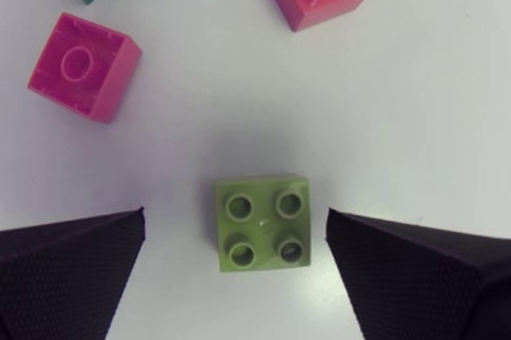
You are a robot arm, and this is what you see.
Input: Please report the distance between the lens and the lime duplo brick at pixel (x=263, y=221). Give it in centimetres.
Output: 10.6 centimetres
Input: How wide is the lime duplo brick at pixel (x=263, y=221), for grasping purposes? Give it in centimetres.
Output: 3.1 centimetres
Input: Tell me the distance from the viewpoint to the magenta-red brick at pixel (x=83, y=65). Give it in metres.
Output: 0.108 metres
